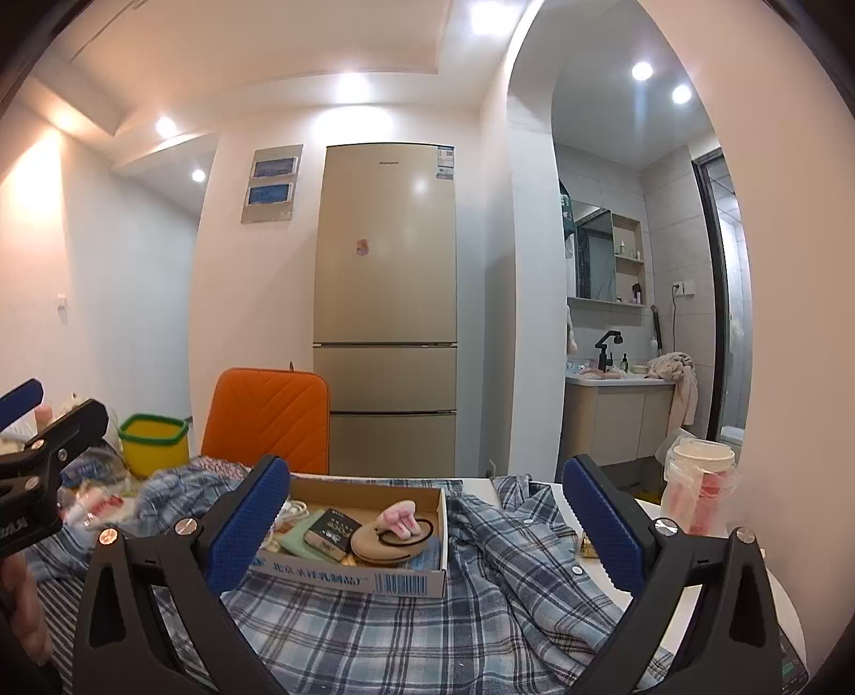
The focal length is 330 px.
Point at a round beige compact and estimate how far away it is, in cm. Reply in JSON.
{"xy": [372, 543], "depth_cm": 29.6}
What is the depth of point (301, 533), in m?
0.31
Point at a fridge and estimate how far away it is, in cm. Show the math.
Location: (384, 350)
Endpoints: (315, 310), (455, 310)
Span in the image = 455 - 315 = 140 px
True span ≈ 50.5 cm
Distance = focal length × true span / span in the image = 330 × 50.5 / 140 = 119.0 cm
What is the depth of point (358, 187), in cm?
110.5
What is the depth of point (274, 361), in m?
1.60
